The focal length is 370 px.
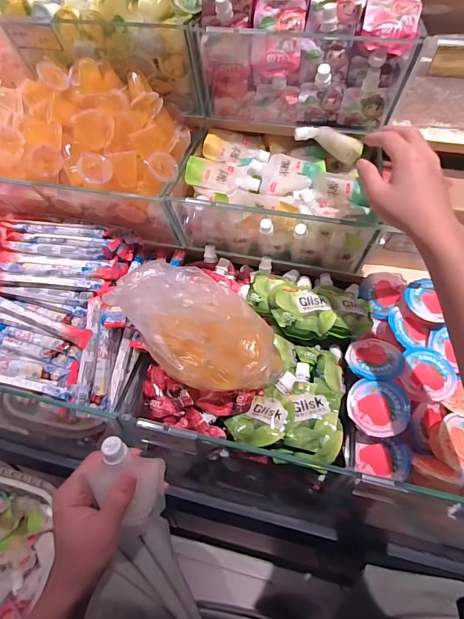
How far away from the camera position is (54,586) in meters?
0.334

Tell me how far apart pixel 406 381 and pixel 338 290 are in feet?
0.575

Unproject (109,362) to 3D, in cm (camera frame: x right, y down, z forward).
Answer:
(-18.6, 7.8, 55.4)

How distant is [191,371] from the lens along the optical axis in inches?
17.81

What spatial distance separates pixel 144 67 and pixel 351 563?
990 millimetres

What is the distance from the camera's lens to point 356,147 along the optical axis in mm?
589

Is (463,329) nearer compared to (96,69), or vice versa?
(463,329)

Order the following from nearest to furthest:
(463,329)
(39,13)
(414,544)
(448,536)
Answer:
(463,329) → (39,13) → (448,536) → (414,544)

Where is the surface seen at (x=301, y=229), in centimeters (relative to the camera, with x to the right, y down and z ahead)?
(10.1, -12.0, 54.6)

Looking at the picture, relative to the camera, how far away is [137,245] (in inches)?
25.54

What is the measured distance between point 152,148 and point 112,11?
0.191 meters

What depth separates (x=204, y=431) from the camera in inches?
19.85

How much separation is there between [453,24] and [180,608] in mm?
1131

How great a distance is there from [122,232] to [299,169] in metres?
0.312

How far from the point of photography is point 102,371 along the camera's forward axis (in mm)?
549

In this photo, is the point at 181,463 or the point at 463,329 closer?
the point at 463,329

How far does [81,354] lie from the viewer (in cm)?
56.7

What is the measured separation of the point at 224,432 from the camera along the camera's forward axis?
51.0 cm

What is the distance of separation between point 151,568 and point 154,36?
0.864m

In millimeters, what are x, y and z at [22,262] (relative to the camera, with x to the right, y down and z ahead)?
(-351, -80, 604)

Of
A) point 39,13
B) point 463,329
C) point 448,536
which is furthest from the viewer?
point 448,536

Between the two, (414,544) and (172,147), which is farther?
(414,544)

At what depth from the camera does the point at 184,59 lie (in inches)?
21.36
